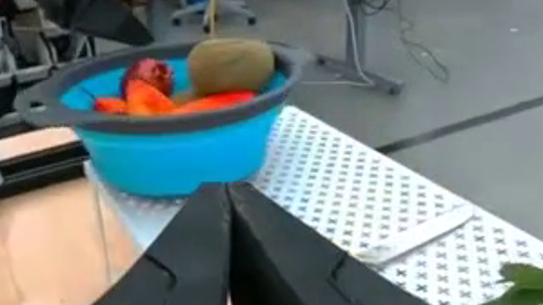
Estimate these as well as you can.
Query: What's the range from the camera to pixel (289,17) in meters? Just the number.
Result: 4.37
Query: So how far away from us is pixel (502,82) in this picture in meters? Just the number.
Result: 3.28
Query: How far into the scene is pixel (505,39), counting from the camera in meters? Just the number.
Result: 3.91
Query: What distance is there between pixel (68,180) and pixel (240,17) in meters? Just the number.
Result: 3.76
